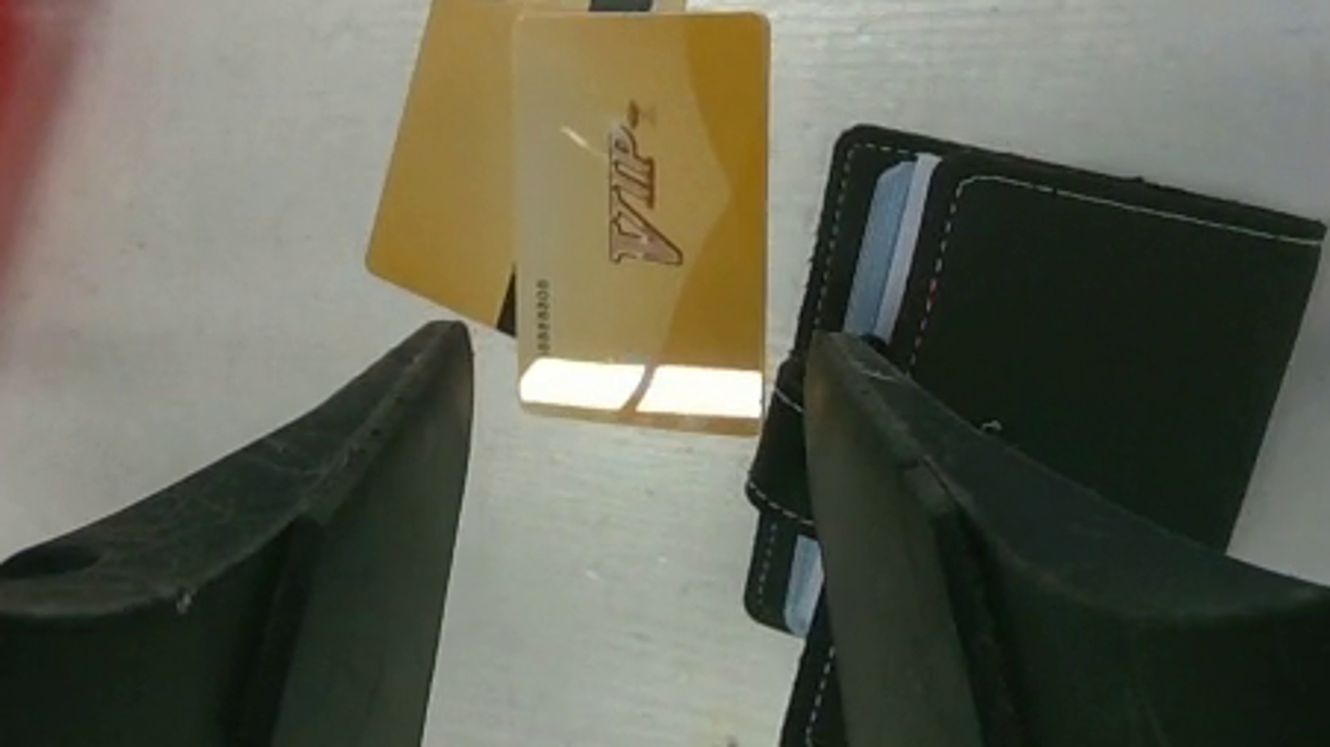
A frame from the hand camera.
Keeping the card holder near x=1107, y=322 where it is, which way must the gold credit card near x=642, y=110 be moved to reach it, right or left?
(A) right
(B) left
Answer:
A
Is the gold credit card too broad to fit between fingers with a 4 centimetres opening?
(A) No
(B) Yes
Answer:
B
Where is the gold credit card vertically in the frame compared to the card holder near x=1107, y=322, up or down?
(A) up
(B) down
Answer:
A
